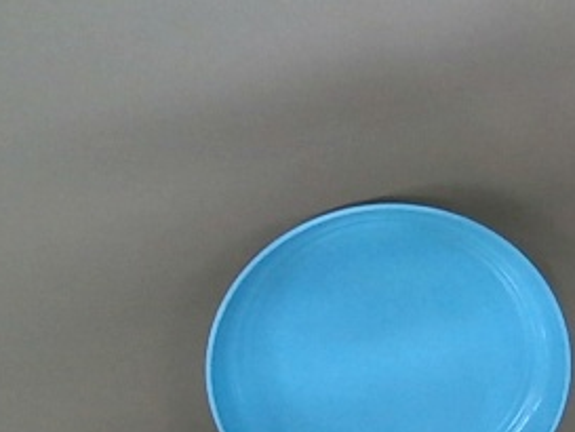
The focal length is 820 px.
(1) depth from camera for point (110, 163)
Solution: ~17.6in
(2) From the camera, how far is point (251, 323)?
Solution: ~17.9in
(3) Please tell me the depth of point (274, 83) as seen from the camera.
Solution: ~16.8in
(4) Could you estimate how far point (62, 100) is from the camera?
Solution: ~17.3in
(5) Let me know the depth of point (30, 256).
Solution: ~18.4in
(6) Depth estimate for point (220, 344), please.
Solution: ~17.7in
